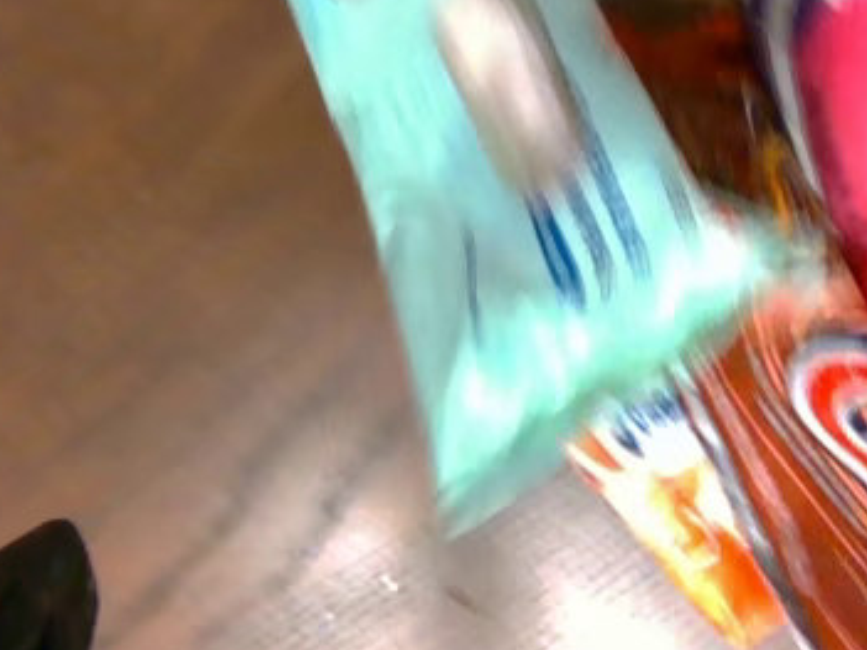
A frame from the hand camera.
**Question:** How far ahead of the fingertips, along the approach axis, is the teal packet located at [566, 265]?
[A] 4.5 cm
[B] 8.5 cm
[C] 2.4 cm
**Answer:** [A]

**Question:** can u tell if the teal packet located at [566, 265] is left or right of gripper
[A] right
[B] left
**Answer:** [A]

